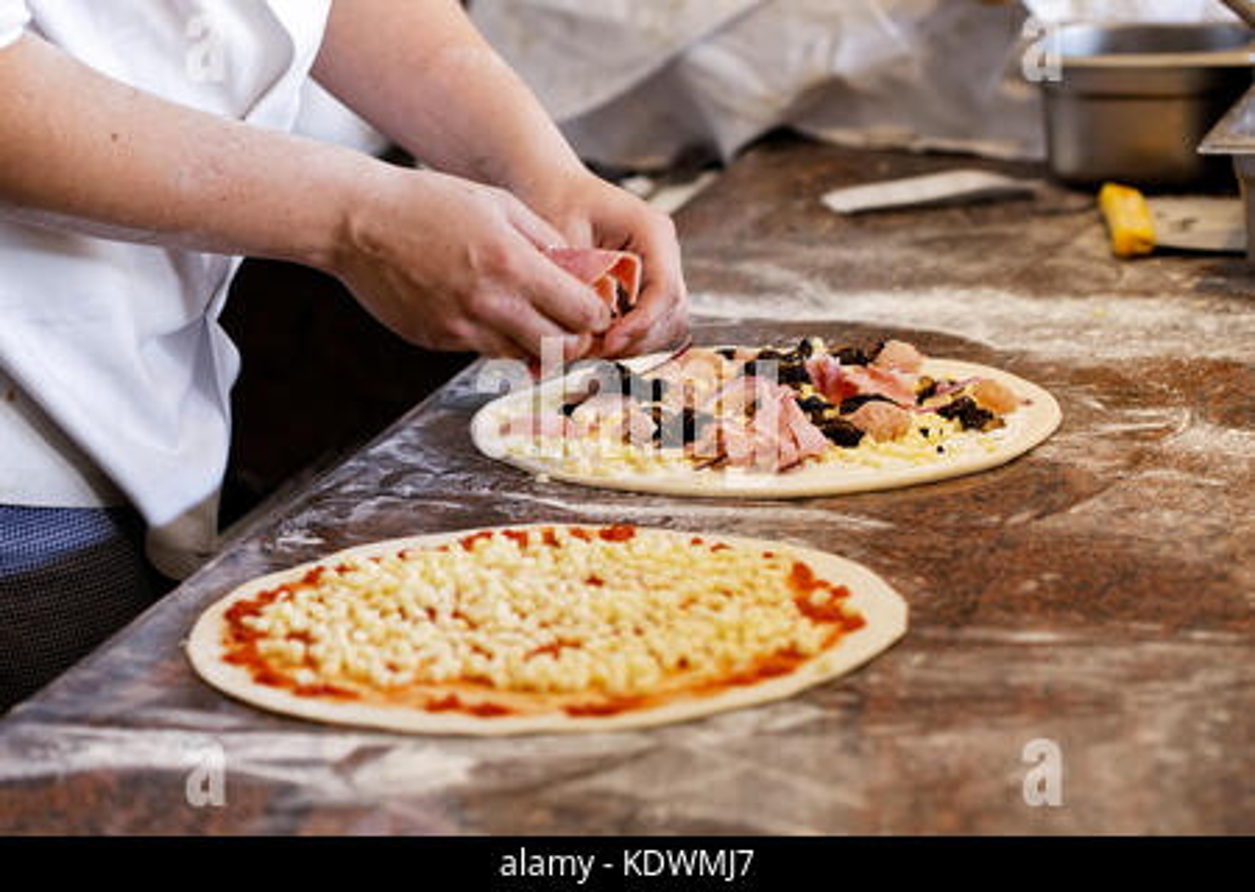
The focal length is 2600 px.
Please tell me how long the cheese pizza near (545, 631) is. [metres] 0.312 metres
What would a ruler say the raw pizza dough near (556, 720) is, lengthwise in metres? 0.303 metres
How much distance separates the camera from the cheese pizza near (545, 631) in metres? 1.130 metres
